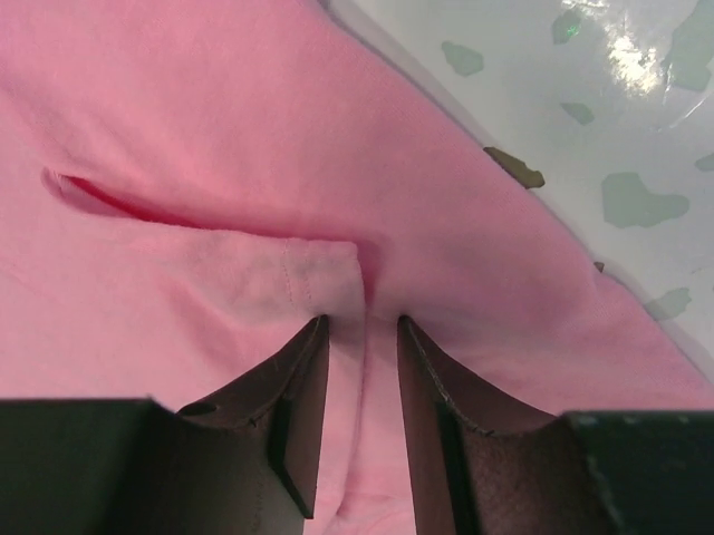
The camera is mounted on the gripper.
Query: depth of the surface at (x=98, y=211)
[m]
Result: 0.135
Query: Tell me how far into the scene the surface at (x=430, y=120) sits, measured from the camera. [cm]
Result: 11.0
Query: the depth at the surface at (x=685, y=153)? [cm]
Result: 10.4
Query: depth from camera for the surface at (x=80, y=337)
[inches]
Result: 7.8
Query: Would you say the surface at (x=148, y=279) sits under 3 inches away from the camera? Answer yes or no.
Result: no
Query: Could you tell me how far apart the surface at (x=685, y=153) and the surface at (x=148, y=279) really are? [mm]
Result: 172
